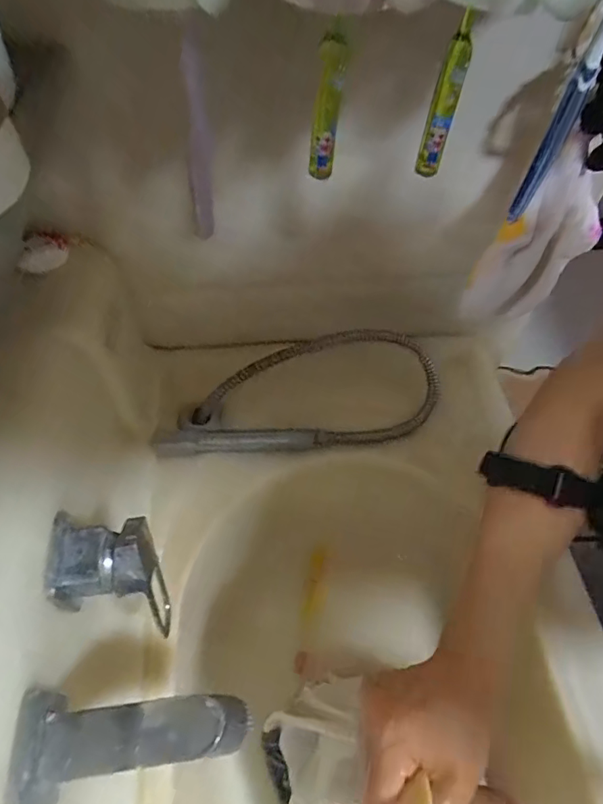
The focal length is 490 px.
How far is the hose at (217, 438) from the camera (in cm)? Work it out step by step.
Edge pixels: (156, 435), (435, 407)
Physical size ≈ 31.7 cm
Size in the image = √((435 − 156)² + (435 − 407)²) = 280 px
Depth = focal length × physical size ÷ size in the image = 490 × 31.7 ÷ 280 = 55.5 cm
